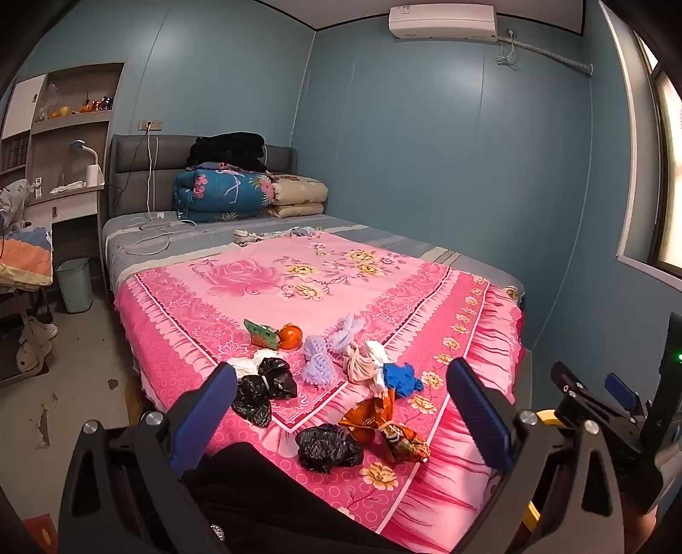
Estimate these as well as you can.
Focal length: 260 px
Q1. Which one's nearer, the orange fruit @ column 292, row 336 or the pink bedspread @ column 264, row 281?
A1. The orange fruit is closer to the camera.

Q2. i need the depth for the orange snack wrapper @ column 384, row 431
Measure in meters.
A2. Its depth is about 0.306 m.

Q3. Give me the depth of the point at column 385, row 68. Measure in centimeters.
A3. I'd estimate 166.1 cm.

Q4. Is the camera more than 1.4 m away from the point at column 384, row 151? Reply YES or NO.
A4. YES

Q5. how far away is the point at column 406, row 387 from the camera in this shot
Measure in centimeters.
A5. The camera is 42.8 cm from the point at column 406, row 387.

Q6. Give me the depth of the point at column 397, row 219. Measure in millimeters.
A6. Around 2013 mm.

